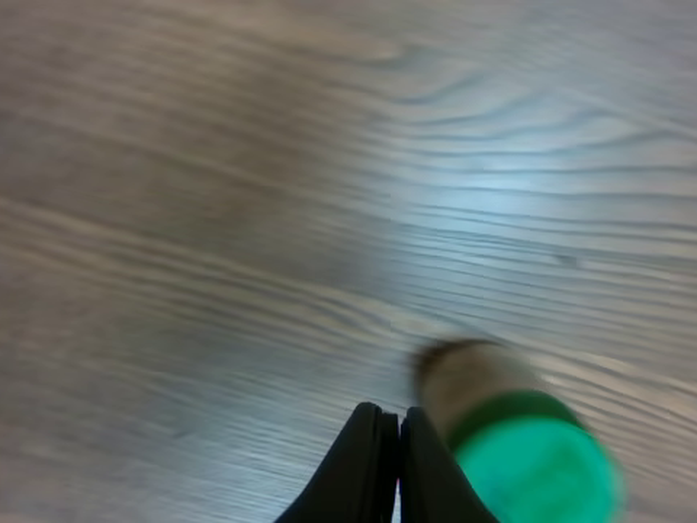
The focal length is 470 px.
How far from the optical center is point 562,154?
0.228 metres

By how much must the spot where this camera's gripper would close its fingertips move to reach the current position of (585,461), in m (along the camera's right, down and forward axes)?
(0.076, 0.037, 0.065)

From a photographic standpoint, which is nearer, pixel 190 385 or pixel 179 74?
pixel 179 74

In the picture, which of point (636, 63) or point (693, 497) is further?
point (693, 497)

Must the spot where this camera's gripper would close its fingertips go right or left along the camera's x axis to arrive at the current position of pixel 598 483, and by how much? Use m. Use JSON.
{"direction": "right", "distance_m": 0.082}

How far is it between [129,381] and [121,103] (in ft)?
0.447

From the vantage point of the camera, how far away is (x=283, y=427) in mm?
252

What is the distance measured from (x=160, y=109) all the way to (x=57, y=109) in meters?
0.047

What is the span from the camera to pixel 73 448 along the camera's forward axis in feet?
0.841

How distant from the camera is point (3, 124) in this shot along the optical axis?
234mm

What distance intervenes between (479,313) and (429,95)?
4.41 inches

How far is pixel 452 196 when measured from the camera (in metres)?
0.232

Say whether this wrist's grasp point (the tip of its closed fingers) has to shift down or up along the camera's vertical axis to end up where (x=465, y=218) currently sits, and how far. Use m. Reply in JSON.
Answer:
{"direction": "up", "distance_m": 0.056}

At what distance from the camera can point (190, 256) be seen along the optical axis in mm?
240

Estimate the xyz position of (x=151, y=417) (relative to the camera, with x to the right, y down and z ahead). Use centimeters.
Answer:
(-10.1, 8.1, 25.3)

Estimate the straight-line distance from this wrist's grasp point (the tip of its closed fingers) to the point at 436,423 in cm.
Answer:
10.2

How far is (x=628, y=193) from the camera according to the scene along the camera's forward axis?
0.229 meters

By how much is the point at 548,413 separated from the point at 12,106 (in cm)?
26.9

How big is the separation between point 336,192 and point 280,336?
0.078 metres

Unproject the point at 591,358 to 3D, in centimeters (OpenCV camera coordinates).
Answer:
(13.1, 5.2, 24.2)

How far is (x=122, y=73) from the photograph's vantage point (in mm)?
229

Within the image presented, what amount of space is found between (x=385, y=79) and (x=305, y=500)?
0.204m

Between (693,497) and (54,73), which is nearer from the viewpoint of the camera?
(54,73)

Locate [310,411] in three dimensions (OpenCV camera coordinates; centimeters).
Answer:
(-2.0, 7.9, 25.0)

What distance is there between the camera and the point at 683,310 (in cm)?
23.7
